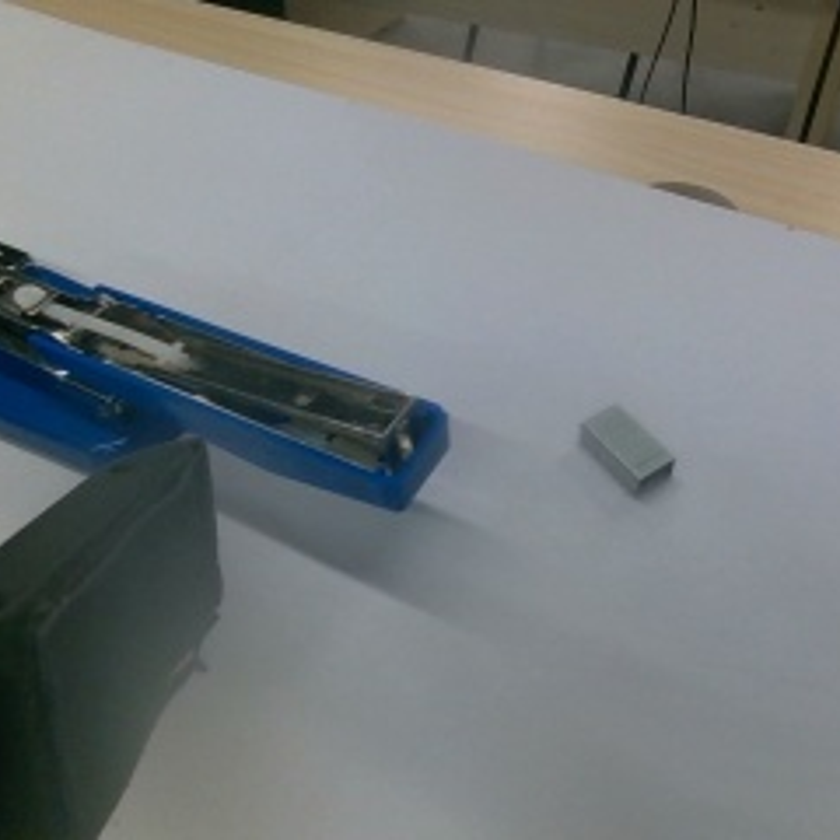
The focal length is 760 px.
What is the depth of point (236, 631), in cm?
17.5
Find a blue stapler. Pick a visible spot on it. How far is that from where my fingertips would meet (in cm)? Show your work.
Where the fingertips would meet: at (545, 463), depth ≈ 11.2 cm
Blue stapler: at (61, 362), depth ≈ 19.8 cm
Ahead = object depth − fingertip depth = 19.8 − 11.2 = 8.6 cm
Right of the fingertips ≈ -12.0 cm
Down from the fingertips ≈ -2.1 cm
Straight-line distance = √(ahead² + right² + down²) = √(8.6² + (-12.0)² + (-2.1)²) = 14.9 cm
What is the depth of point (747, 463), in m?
0.203
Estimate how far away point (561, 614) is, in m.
0.175
